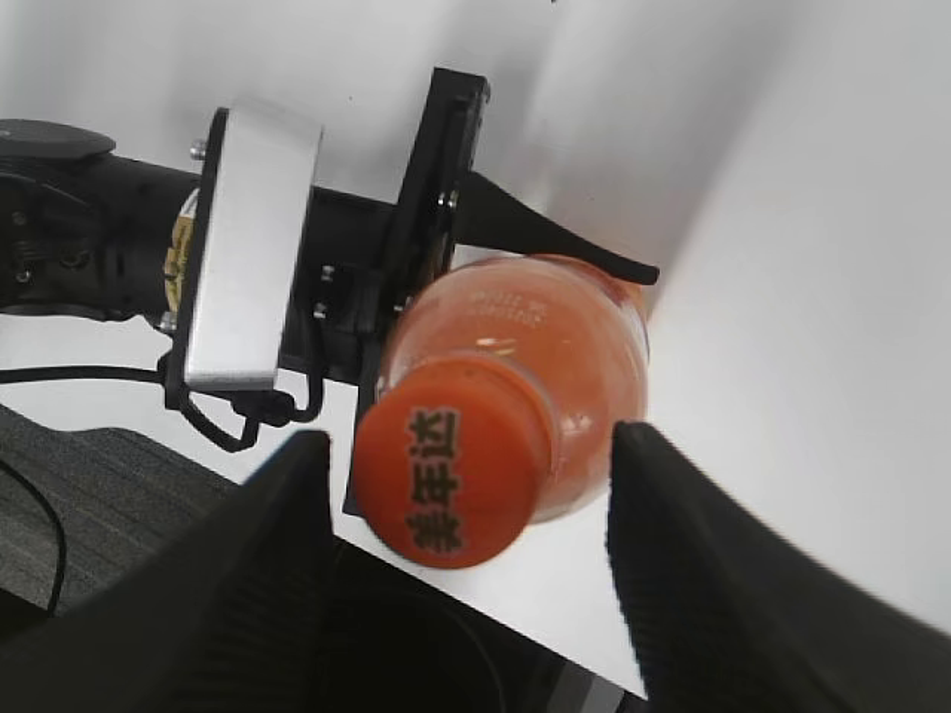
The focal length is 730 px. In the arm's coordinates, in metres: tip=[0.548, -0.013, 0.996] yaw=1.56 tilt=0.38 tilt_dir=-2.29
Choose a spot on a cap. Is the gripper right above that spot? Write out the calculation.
Cap: pixel (453, 446)
Where the gripper would land: (471, 481)
Offset right in the image ≈ 0.002 m
Offset up in the image ≈ 0.011 m
Image right, in the arm's axes = (cos(yaw), sin(yaw)) = (cos(1.56), sin(1.56)) = (0.011, 1.000)
Image up, in the arm's axes = (-sin(yaw), cos(yaw)) = (-1.000, 0.011)
Move = offset right × image right + offset up × image up = 0.002 × (0.011, 1.000) + 0.011 × (-1.000, 0.011) = (-0.011, 0.002) m
Target = tip + move = (0.548, -0.013) + (-0.011, 0.002) = (0.537, -0.011) m
Distance to move = √((-0.011)² + 0.002²) = 0.011 m
Lined up (within 0.02 m)? 0.011 < 0.02, so yes
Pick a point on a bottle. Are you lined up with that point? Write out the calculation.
Bottle: pixel (513, 367)
Where the gripper would land: (471, 481)
Offset right in the image ≈ 0.007 m
Offset up in the image ≈ 0.020 m
Image right, in the arm's axes = (cos(yaw), sin(yaw)) = (cos(1.56), sin(1.56)) = (0.011, 1.000)
Image up, in the arm's axes = (-sin(yaw), cos(yaw)) = (-1.000, 0.011)
Move = offset right × image right + offset up × image up = 0.007 × (0.011, 1.000) + 0.020 × (-1.000, 0.011) = (-0.020, 0.007) m
Target = tip + move = (0.548, -0.013) + (-0.020, 0.007) = (0.528, -0.006) m
Distance to move = √((-0.020)² + 0.007²) = 0.021 m
Lined up (within 0.02 m)? 0.021 ≥ 0.02, so no
